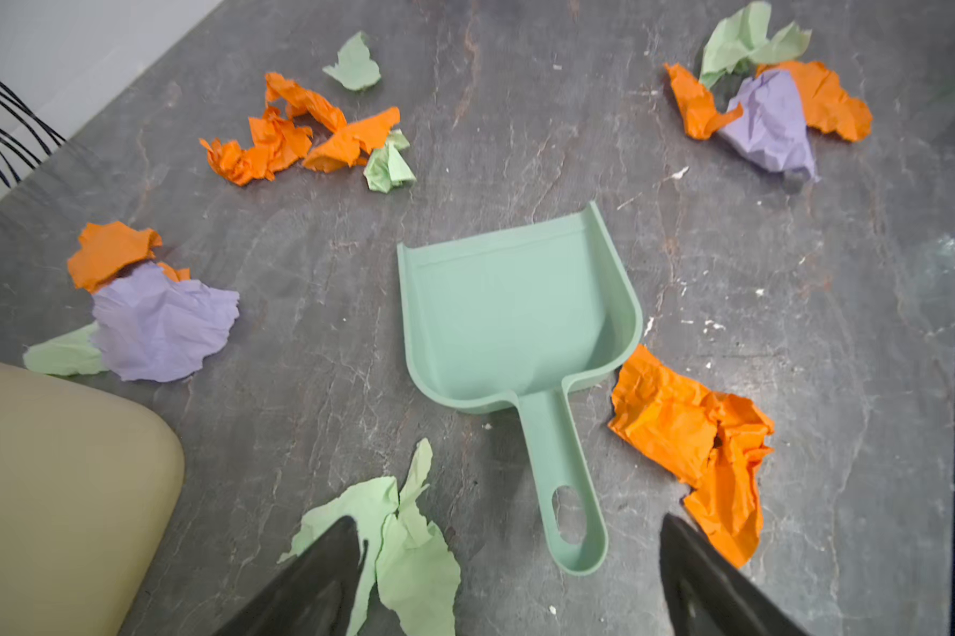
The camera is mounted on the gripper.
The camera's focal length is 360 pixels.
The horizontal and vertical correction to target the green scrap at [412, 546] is 51 mm left and 97 mm down.
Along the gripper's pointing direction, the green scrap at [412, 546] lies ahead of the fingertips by 62 mm.
